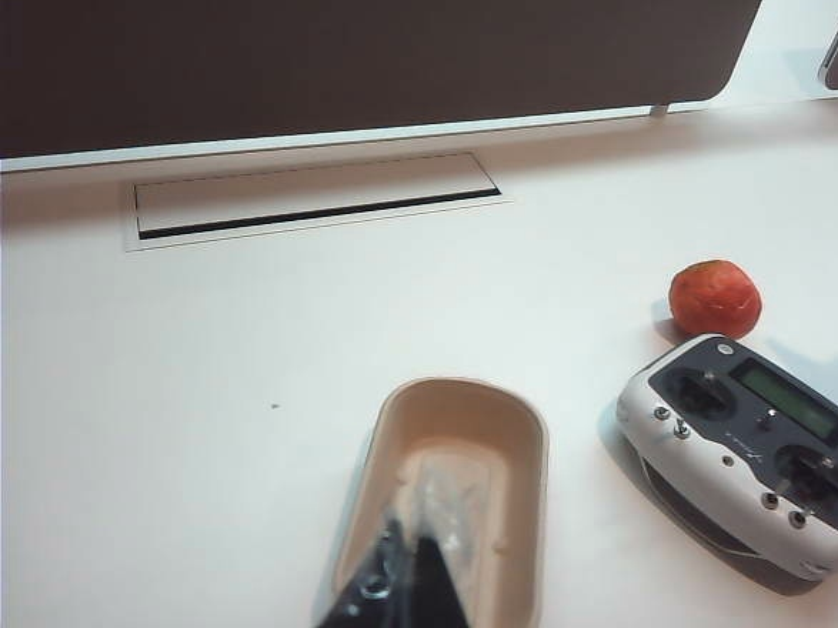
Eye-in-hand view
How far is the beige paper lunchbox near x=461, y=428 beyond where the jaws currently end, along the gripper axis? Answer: about 29.4 cm
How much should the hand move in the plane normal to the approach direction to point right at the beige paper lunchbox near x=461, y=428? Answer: right 0.1 cm, down 23.6 cm
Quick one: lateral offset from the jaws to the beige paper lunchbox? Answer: right 0.1 cm
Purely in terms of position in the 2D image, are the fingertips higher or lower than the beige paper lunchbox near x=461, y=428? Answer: lower
